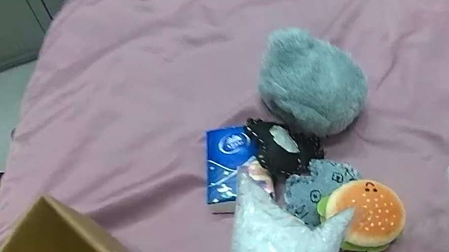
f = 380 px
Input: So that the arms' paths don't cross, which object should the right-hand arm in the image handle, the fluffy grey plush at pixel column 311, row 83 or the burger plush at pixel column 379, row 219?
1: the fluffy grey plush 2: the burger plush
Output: 2
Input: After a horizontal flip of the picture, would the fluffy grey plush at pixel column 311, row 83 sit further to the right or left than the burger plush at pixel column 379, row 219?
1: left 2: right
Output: 2
